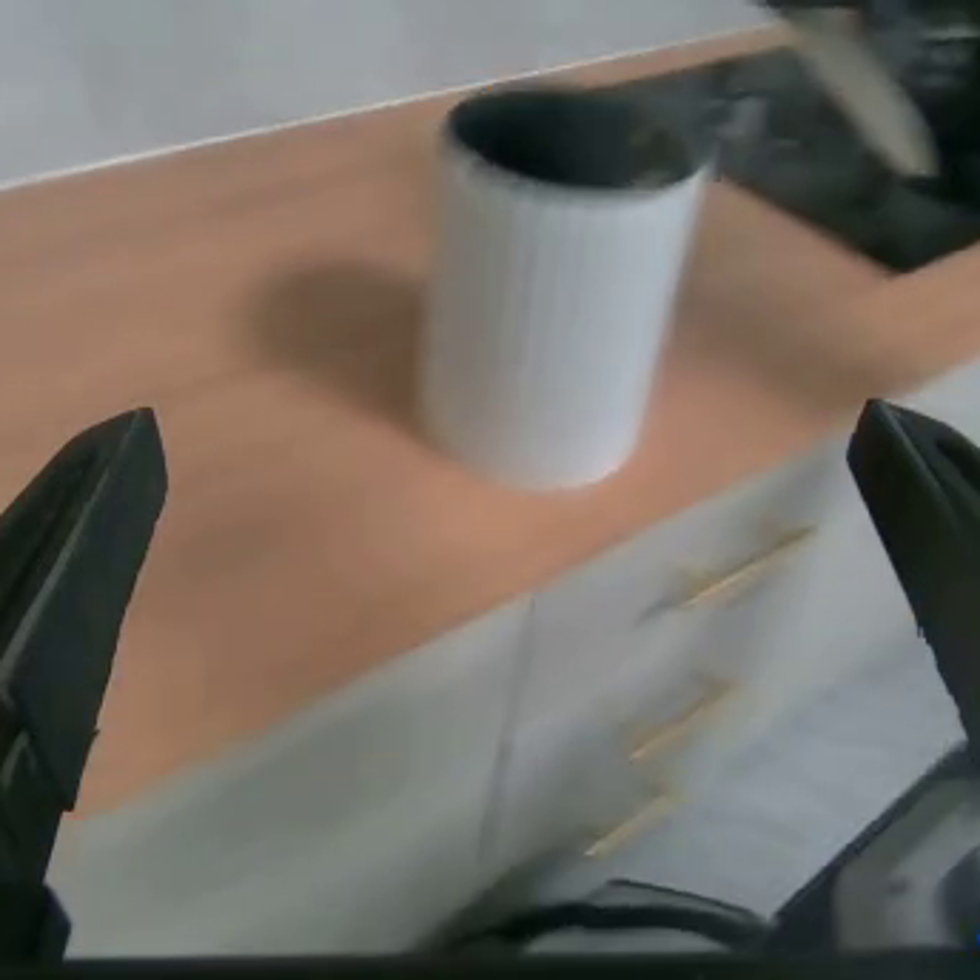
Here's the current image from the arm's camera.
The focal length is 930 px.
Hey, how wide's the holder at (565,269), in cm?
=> 12.9cm
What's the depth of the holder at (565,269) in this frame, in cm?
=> 46.3cm
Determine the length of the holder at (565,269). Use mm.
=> 228mm
